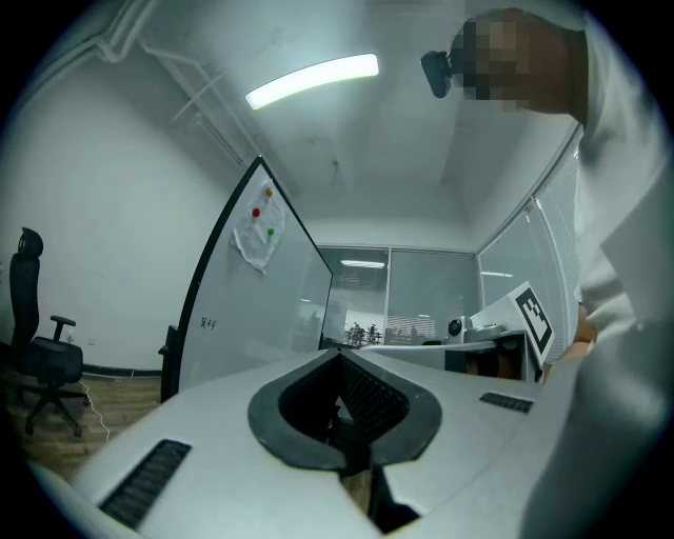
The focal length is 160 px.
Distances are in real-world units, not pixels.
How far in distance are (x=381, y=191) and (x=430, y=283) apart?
179.8 cm

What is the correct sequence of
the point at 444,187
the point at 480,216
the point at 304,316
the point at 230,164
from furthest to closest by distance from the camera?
the point at 444,187
the point at 230,164
the point at 480,216
the point at 304,316

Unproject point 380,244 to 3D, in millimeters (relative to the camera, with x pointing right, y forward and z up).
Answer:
(644, 2262, 389)

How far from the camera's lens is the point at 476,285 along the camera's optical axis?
174.3 centimetres

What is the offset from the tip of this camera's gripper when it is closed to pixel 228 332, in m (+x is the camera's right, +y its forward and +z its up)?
(-0.340, 0.303, -0.133)

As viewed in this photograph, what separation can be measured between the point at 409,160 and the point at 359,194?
1018mm

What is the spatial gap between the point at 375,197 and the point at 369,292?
5.492 feet

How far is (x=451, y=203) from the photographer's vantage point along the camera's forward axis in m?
2.217

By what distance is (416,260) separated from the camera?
2060 millimetres

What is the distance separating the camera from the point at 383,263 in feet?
7.080

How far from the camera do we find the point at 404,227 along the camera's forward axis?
226.3cm

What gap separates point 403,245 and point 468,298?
1141 millimetres

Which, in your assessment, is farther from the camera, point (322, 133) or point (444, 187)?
point (444, 187)

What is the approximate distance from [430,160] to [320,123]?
176.1 cm

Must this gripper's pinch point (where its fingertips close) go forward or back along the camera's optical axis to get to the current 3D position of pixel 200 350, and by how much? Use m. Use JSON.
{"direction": "forward", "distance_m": 0.206}

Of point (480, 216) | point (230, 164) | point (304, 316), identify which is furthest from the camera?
point (230, 164)

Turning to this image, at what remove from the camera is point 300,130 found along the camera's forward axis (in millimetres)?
1900

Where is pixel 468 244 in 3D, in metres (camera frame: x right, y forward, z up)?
(1.942, 1.944, 0.393)

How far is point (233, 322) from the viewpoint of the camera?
0.434m

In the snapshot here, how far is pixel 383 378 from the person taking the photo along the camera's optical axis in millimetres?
67

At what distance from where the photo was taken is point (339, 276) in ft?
7.400

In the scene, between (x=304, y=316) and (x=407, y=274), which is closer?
(x=304, y=316)

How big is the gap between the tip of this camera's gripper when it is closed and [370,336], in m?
1.979

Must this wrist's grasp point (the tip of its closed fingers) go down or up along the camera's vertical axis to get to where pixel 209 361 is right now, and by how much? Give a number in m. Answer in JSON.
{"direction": "down", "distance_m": 0.200}

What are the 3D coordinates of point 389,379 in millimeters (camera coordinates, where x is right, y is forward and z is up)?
(25, 65, -52)

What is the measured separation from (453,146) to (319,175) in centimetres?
230.7

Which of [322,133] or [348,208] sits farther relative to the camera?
[348,208]
